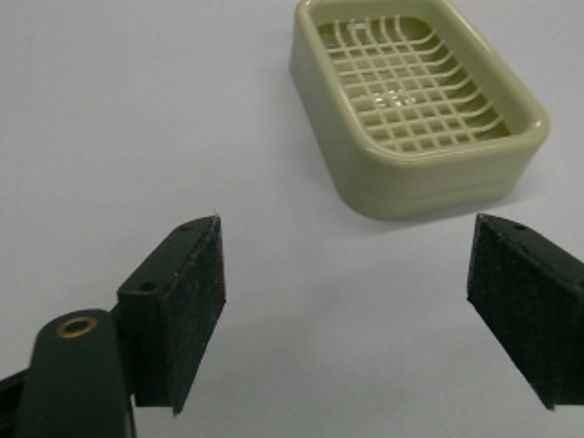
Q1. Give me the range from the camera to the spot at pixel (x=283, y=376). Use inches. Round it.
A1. 5 in

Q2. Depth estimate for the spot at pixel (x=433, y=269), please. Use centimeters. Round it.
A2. 15 cm

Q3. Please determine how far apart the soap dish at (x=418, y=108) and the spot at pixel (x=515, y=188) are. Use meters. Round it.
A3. 0.06 m

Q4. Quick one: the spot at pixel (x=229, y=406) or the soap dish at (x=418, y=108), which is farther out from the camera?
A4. The soap dish at (x=418, y=108)

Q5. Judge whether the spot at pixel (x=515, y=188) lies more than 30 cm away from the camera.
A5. No

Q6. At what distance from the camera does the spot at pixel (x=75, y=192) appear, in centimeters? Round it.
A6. 17 cm

